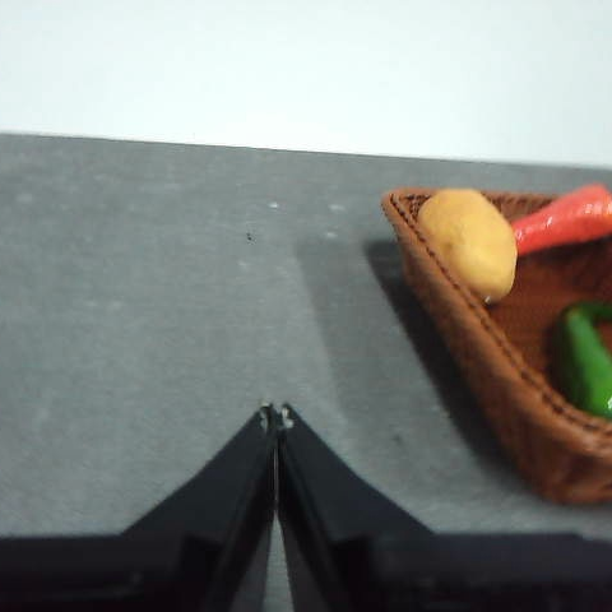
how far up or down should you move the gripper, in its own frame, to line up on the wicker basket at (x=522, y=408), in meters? Down 0.056m
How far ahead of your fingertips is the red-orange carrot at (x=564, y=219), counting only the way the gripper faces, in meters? 0.319m
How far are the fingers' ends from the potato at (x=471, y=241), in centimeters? 28.7cm
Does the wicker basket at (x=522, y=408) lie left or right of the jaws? Right
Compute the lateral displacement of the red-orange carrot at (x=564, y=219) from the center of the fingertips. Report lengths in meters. Right 0.217m
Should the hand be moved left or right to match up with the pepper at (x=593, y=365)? Right
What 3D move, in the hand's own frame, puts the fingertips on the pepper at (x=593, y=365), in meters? Right 0.169m, then down 0.066m, then forward 0.165m
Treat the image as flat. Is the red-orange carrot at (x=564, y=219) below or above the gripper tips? Above
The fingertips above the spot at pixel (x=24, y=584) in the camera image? Yes
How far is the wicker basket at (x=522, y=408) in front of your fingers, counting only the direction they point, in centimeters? 10.2cm
